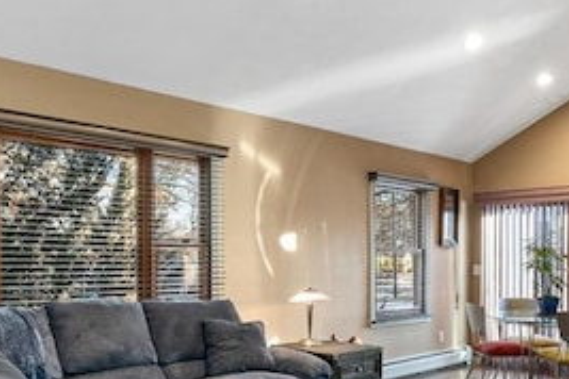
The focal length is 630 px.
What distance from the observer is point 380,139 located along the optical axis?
6368 mm

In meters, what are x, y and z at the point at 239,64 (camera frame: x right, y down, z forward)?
(-0.32, -0.88, 4.67)

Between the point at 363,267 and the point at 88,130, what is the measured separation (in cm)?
309

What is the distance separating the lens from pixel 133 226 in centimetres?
447

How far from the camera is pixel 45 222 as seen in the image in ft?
13.1

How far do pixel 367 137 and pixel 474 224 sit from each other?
2.11 m

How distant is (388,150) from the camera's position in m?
6.50

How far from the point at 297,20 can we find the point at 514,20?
193 centimetres

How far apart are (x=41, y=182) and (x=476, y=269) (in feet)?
17.1

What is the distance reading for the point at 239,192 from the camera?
5107 mm

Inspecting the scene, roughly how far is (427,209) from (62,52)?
4.27 m

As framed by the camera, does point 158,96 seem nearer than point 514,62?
Yes

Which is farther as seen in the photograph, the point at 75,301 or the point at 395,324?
the point at 395,324

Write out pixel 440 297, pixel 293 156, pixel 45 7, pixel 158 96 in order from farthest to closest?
pixel 440 297 → pixel 293 156 → pixel 158 96 → pixel 45 7

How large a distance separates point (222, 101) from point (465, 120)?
2.80 metres

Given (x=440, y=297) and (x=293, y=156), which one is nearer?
(x=293, y=156)

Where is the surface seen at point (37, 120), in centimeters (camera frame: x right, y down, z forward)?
(-151, -41, 393)

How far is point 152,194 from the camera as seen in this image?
457cm

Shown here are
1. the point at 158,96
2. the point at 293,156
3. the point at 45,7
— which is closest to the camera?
the point at 45,7

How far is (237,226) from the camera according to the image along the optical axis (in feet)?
16.6

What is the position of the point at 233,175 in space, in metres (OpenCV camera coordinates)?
(-0.41, -0.09, 5.08)

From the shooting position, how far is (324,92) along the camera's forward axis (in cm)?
532

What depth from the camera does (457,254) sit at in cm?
725
